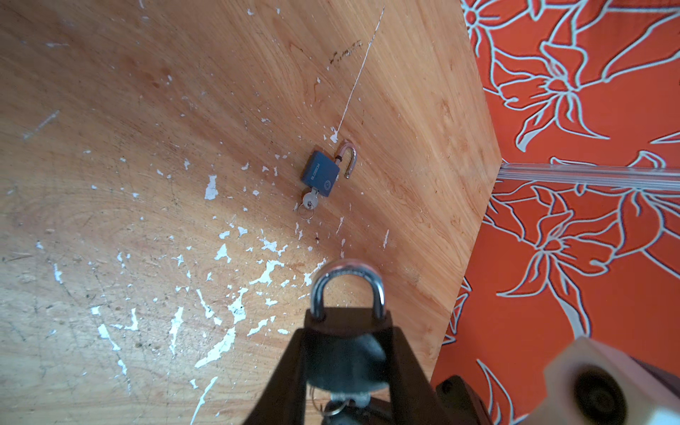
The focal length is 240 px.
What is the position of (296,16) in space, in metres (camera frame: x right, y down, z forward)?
(-0.048, -0.169, 0.229)

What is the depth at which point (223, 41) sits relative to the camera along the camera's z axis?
0.629 ft

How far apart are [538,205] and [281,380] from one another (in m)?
0.835

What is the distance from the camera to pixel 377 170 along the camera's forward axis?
0.340 metres

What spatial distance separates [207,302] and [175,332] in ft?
0.094

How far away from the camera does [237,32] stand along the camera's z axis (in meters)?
0.197

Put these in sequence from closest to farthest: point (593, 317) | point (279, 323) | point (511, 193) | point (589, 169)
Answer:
point (279, 323) → point (593, 317) → point (589, 169) → point (511, 193)

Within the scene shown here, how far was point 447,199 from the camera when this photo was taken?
504mm

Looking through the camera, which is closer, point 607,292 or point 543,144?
point 607,292

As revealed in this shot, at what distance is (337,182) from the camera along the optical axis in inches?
11.49

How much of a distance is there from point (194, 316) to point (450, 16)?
544 millimetres

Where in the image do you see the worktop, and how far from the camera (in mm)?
(147,147), 169 mm

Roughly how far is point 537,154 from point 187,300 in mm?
846

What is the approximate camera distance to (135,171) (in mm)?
167

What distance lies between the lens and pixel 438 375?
2.082 feet

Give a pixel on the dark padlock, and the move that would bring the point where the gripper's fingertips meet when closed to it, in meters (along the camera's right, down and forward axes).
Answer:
[345,360], offset (0.001, -0.001, -0.012)

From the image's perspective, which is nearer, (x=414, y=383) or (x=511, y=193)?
(x=414, y=383)

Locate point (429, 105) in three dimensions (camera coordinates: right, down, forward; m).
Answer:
(0.143, -0.158, 0.406)

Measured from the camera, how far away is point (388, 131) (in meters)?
0.345
